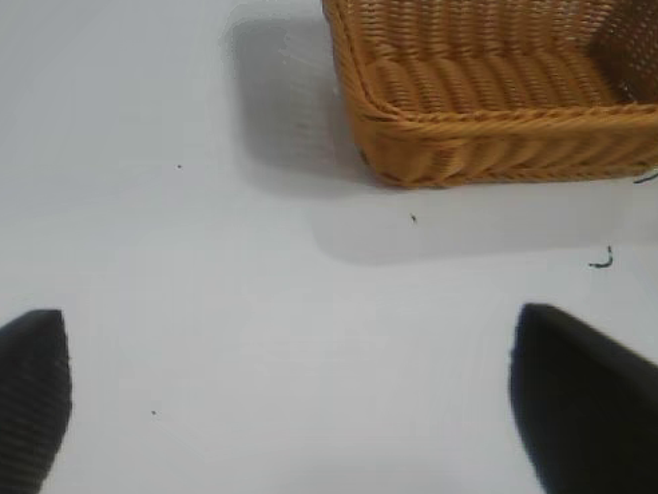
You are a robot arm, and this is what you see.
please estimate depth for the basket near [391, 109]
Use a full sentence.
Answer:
The basket near [391, 109] appears at a camera distance of 39.8 cm.
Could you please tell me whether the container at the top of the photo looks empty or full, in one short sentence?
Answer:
The part of the container that can be seen looks empty.
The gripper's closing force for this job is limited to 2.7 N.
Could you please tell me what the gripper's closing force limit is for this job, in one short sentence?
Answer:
The gripper's closing force is limited to 2.7 N.
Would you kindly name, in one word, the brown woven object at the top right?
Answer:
Basket
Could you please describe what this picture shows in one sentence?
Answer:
A brown wicker basket sits at the top right of a white surface with a few small dark marks or bits on it, and two dark, blurry gripper fingers show at the lower left and right edges.
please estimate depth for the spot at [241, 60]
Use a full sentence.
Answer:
Relative to the camera, the spot at [241, 60] sits at a depth of 54.9 cm.
